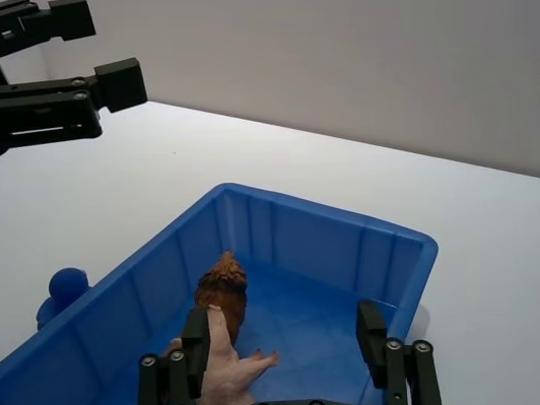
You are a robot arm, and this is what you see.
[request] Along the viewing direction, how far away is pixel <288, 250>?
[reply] 32.9 cm
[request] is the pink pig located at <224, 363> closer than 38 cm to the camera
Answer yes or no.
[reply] Yes
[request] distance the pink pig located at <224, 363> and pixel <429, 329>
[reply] 16.6 cm
